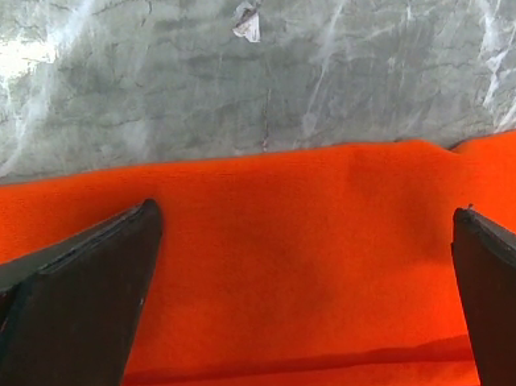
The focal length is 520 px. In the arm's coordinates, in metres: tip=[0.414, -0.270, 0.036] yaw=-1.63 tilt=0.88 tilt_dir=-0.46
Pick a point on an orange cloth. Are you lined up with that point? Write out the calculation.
Orange cloth: at (302, 343)
Spot straight below the gripper: (283, 207)
Gap right in the picture ≈ 0.007 m
Gap up in the picture ≈ -0.046 m
Picture right, in the arm's axes = (cos(yaw), sin(yaw)) = (cos(-1.63), sin(-1.63)) = (-0.059, -0.998)
Picture up, in the arm's axes = (-sin(yaw), cos(yaw)) = (0.998, -0.059)
Move = gap right × picture right + gap up × picture up = 0.007 × (-0.059, -0.998) + (-0.046) × (0.998, -0.059) = (-0.046, -0.004) m
New position = tip + move = (0.414, -0.270) + (-0.046, -0.004) = (0.368, -0.274) m
Length of the move = √((-0.046)² + (-0.004)²) = 0.046 m
Lined up (within 0.02 m)? 0.046 ≥ 0.02, so no
